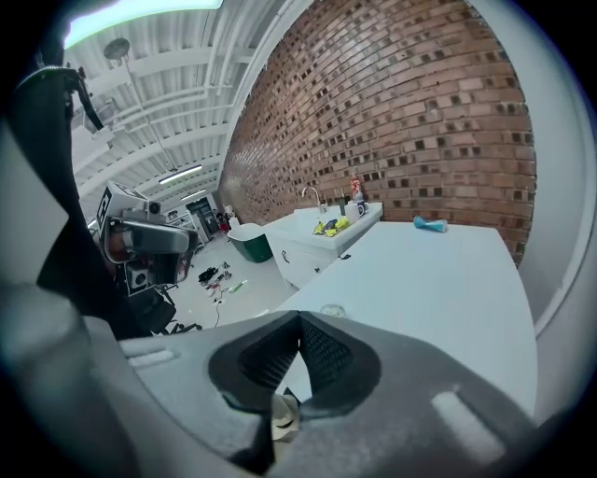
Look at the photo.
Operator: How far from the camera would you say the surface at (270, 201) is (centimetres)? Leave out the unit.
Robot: 206.4
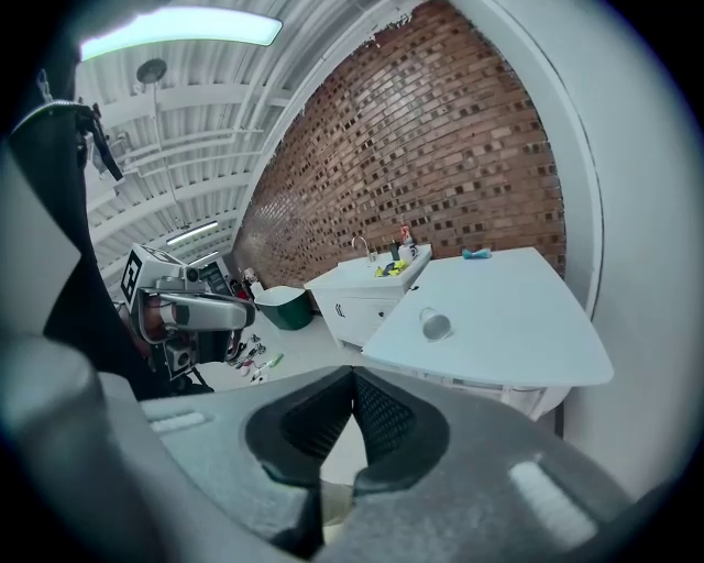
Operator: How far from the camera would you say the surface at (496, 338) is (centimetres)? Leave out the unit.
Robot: 31.0
